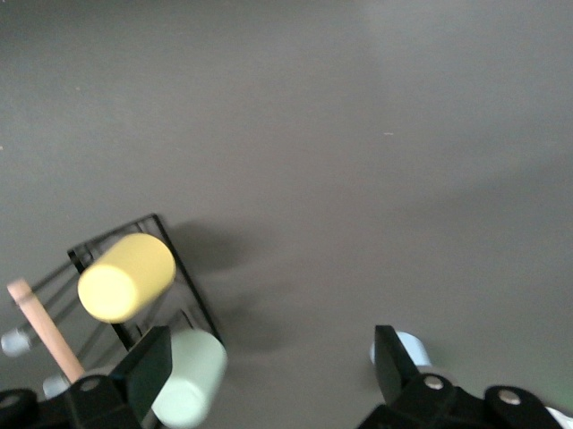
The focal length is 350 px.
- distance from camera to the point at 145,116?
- I'd estimate 430 mm.
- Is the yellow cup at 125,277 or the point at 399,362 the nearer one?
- The point at 399,362, by the look of it.
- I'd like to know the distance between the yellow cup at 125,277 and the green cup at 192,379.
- ~131 mm
